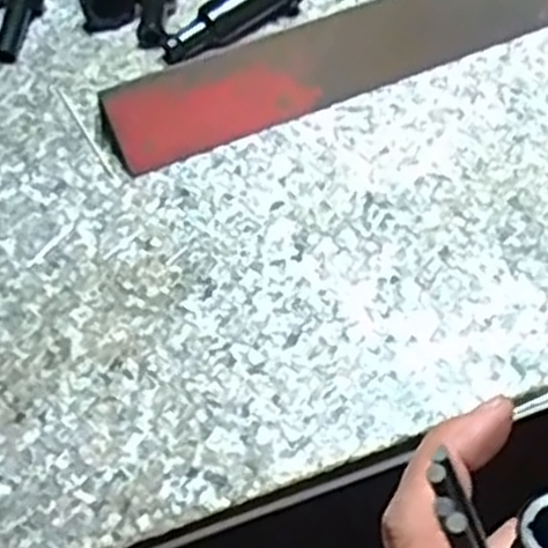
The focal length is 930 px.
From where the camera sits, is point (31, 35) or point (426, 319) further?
point (31, 35)

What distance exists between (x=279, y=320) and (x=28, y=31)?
20.1 cm

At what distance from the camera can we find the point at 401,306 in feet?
1.124

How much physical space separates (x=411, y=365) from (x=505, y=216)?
7.6 centimetres

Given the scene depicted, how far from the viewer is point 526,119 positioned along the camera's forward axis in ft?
1.268

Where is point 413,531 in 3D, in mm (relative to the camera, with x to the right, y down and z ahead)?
(32, 58, 208)

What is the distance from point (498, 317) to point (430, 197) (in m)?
0.061

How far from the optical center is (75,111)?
0.415 m

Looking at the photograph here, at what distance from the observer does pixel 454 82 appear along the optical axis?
0.402 m

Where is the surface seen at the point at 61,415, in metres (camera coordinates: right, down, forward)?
(-0.075, 0.050, 0.335)

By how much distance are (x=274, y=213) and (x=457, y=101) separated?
0.095 metres

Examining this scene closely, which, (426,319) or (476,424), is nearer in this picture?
(476,424)

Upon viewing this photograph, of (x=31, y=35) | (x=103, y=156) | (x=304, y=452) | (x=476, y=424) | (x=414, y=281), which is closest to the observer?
(x=476, y=424)

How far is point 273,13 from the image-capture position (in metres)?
0.425

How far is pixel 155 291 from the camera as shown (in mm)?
360

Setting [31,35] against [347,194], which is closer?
[347,194]

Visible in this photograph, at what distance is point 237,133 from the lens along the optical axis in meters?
0.394

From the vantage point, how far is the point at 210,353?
342mm

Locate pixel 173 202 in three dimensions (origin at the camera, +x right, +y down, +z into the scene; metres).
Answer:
(-0.040, -0.029, 0.382)

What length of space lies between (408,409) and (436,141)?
0.123m

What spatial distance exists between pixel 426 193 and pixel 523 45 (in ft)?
0.308

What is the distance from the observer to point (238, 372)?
0.336m

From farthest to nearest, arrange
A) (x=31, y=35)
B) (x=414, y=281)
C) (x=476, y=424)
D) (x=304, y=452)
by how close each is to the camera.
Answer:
(x=31, y=35) → (x=414, y=281) → (x=304, y=452) → (x=476, y=424)
